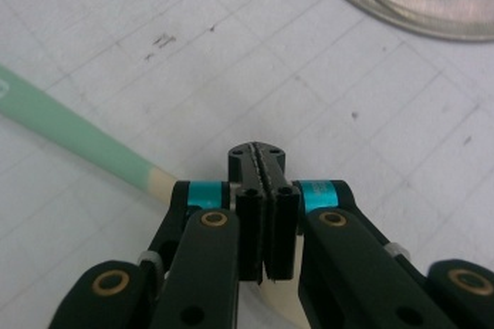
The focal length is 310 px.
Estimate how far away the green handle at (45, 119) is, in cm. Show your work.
Physical size ~ 1.4 cm
Edges: (38, 132), (56, 101)
Size in the image = sqrt((56 - 38)**2 + (132 - 101)**2) = 36 px
Depth = focal length * physical size / size in the image = 310 * 1.4 / 36 = 12.1 cm
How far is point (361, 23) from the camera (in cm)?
13.5
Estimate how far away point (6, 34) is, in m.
0.128
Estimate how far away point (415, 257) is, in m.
0.107
